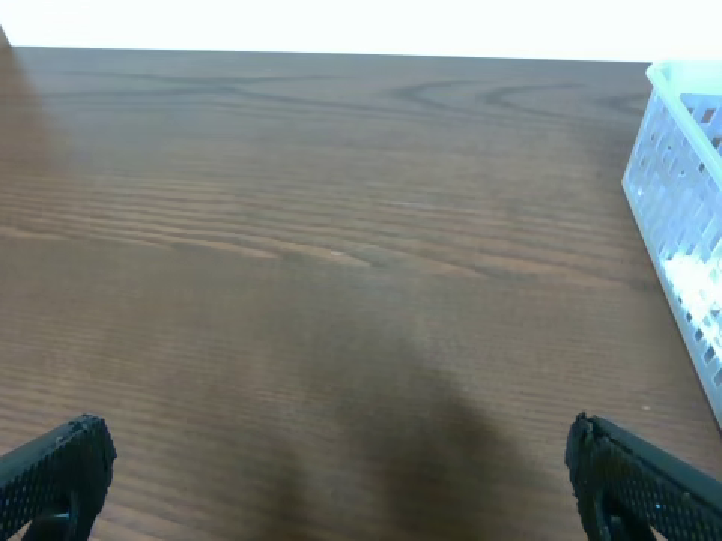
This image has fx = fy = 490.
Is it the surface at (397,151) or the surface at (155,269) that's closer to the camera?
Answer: the surface at (155,269)
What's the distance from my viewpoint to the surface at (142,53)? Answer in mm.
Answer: approximately 581 mm
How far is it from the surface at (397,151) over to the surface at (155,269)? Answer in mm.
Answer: approximately 220 mm
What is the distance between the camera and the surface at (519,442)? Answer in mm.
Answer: approximately 237 mm
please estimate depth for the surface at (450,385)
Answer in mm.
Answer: approximately 259 mm
